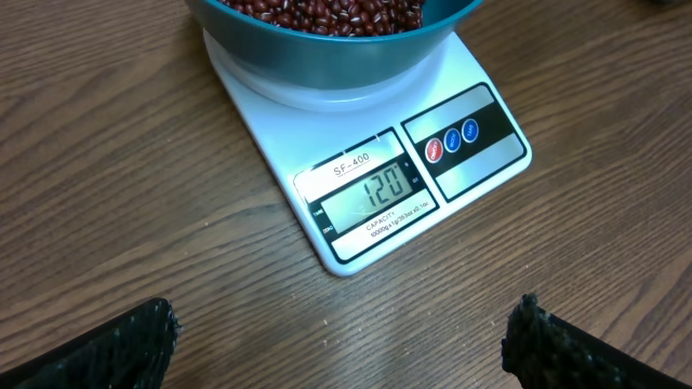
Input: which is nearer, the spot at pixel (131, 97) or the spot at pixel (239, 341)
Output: the spot at pixel (239, 341)
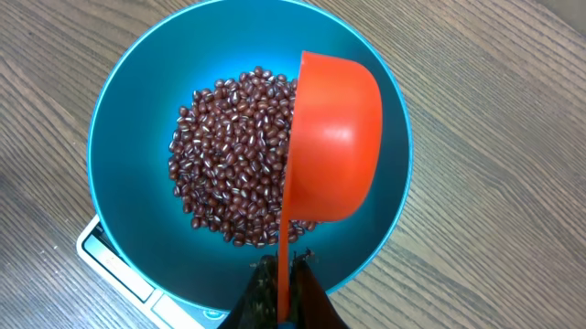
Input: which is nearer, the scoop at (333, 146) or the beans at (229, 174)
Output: the scoop
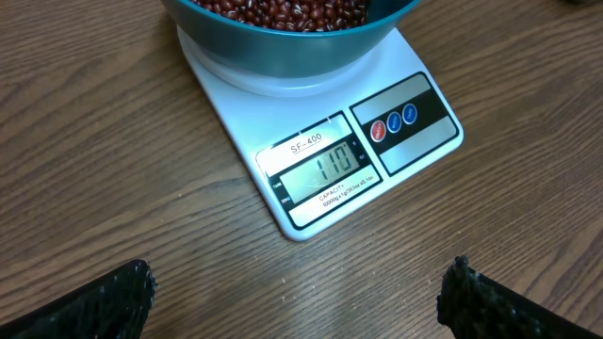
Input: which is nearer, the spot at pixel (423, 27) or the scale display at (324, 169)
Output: the scale display at (324, 169)
